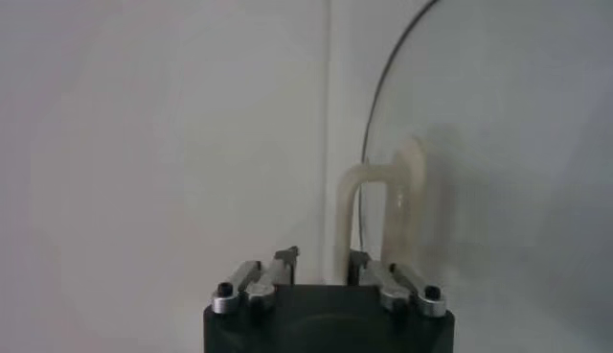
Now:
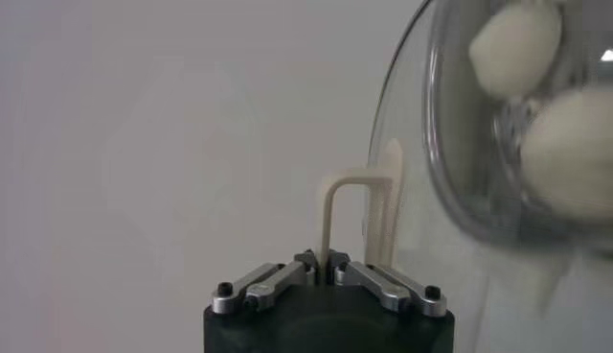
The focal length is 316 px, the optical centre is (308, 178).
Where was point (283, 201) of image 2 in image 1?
[64, 75]
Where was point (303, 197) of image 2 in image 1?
[87, 67]
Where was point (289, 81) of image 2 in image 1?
out of view
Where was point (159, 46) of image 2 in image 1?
out of view
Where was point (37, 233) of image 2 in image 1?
out of view
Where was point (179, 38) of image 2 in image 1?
out of view
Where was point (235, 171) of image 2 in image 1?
out of view
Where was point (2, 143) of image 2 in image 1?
out of view
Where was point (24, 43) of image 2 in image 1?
out of view
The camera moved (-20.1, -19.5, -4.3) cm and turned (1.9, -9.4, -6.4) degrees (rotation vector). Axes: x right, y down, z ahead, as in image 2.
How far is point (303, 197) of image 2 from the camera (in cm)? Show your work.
Match in image 1: (87, 67)
Lens distortion: small
Without the rotation = (87, 67) rotated by (-1.9, 9.4, 6.4) degrees = (170, 69)
Parallax in x = 170 - 303 = -133 px
Pixels from centre = 170 - 308 = -138 px
Depth = (focal length * move right - pixels from centre * move ahead) / parallax = (316 * (-20.1) - (-138) * (-4.3)) / (-133) = (-6351.6 - 593.4) / (-133) = -6945 / (-133) = 52.2 cm
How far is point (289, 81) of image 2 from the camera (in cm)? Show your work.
Match in image 1: out of view, so can't triangulate
Depth: about 47.1 cm
